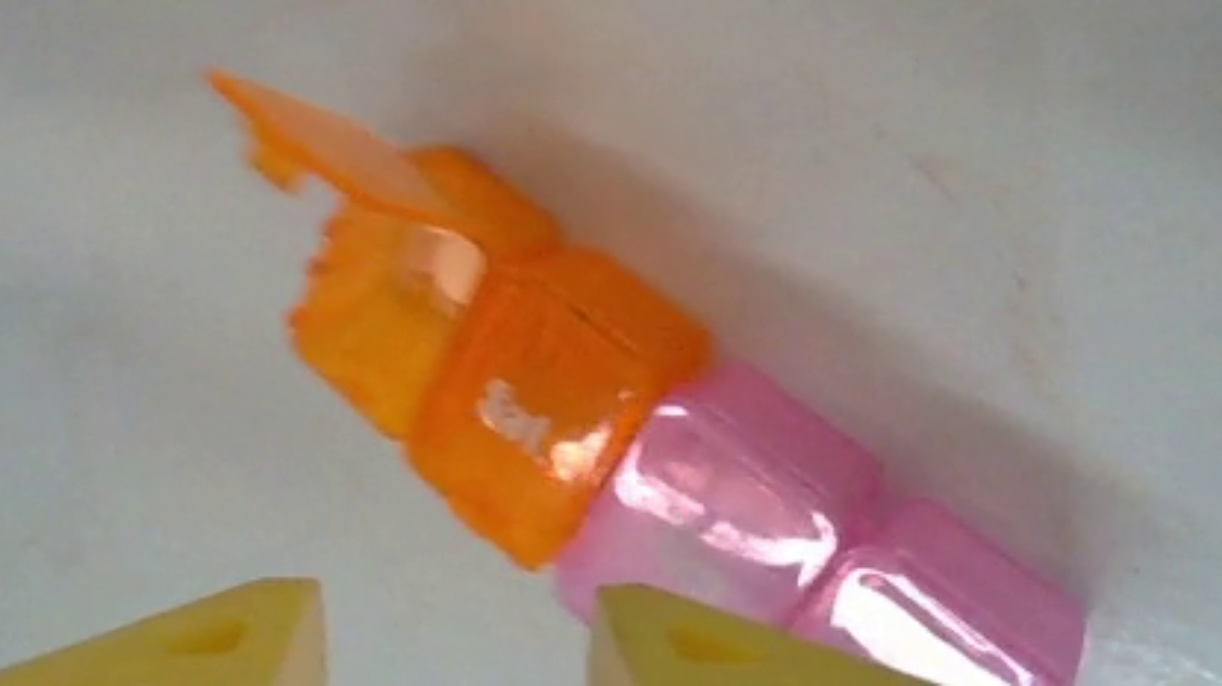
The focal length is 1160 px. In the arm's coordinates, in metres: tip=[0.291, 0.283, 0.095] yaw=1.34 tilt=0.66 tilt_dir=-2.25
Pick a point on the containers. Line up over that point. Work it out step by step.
Containers: pixel (640, 431)
Spot straight below the gripper: (767, 393)
Offset right in the image ≈ -0.013 m
Offset up in the image ≈ -0.005 m
Image right, in the arm's axes = (cos(yaw), sin(yaw)) = (cos(1.34), sin(1.34)) = (0.229, 0.973)
Image up, in the arm's axes = (-sin(yaw), cos(yaw)) = (-0.973, 0.229)
Move = offset right × image right + offset up × image up = -0.013 × (0.229, 0.973) + (-0.005) × (-0.973, 0.229) = (0.002, -0.014) m
Goal = tip + move = (0.291, 0.283) + (0.002, -0.014) = (0.293, 0.269) m
Length of the move = √(0.002² + (-0.014)²) = 0.014 m
Lined up already (within 0.02 m)? 0.014 < 0.02, so yes
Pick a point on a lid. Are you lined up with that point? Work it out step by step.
Lid: pixel (325, 139)
Spot straight below the gripper: (767, 393)
Offset right in the image ≈ -0.044 m
Offset up in the image ≈ 0.033 m
Image right, in the arm's axes = (cos(yaw), sin(yaw)) = (cos(1.34), sin(1.34)) = (0.229, 0.973)
Image up, in the arm's axes = (-sin(yaw), cos(yaw)) = (-0.973, 0.229)
Move = offset right × image right + offset up × image up = -0.044 × (0.229, 0.973) + 0.033 × (-0.973, 0.229) = (-0.042, -0.035) m
Goal = tip + move = (0.291, 0.283) + (-0.042, -0.035) = (0.249, 0.248) m
Length of the move = √((-0.042)² + (-0.035)²) = 0.055 m
Lined up (within 0.02 m)? 0.055 ≥ 0.02, so no
